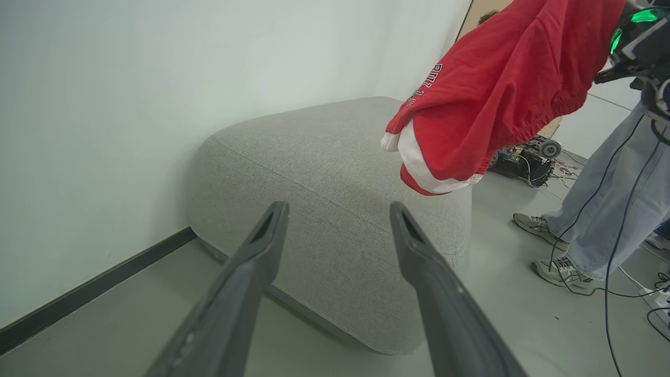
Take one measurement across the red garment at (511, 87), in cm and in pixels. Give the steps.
Real span ≈ 12.5 cm
Endpoints: (471, 31), (541, 128)
Span in pixels = sqrt((541 - 471)^2 + (128 - 31)^2) = 120 px
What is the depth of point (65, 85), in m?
0.298
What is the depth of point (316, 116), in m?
0.626
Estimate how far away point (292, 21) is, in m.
0.588
